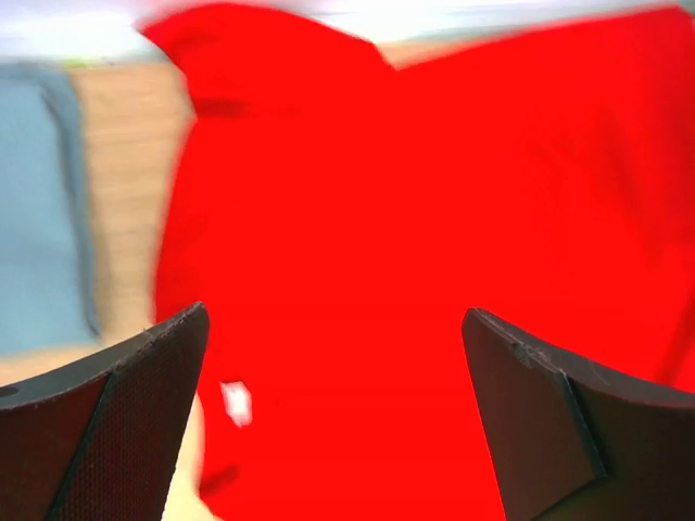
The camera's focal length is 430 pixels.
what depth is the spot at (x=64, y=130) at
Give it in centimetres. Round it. 34
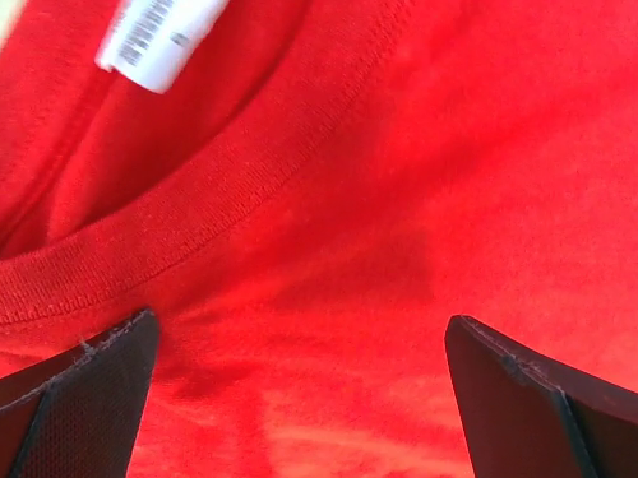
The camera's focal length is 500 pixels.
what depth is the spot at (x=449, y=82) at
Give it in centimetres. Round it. 14
